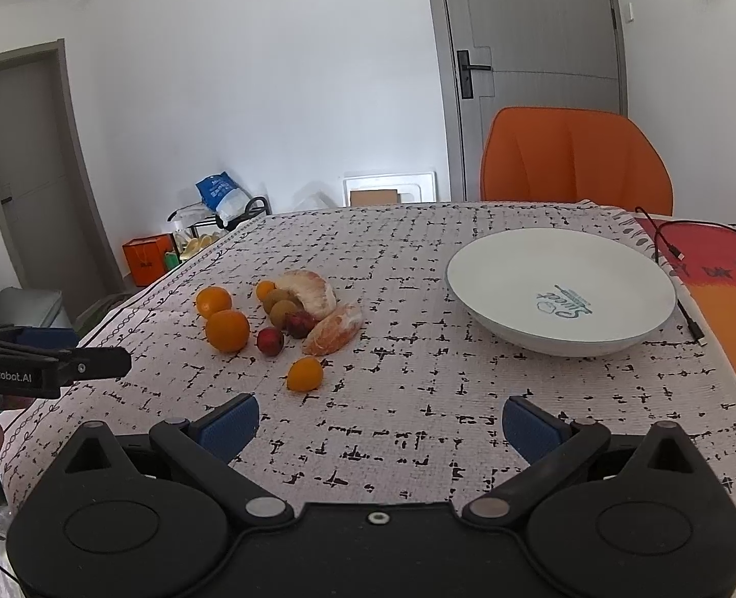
Estimate the real-world distance between the point at (482, 452) and the small orange at (305, 374). (in mm) Roughly is fine. Return JSON. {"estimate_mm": 133}
depth of the small orange at (305, 374)
(in mm) Roughly is fine. Return JSON. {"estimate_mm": 266}
Checking: how far is the point at (307, 48) from my camera right now, in mm? Roughly is fine. Return JSON. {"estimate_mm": 1574}
